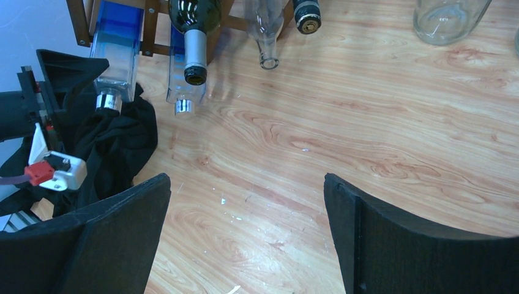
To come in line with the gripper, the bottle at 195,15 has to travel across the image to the right.
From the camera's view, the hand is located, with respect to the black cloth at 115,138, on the right.
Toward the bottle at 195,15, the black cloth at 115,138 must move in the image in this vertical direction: up.
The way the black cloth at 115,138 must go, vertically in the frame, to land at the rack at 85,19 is up.
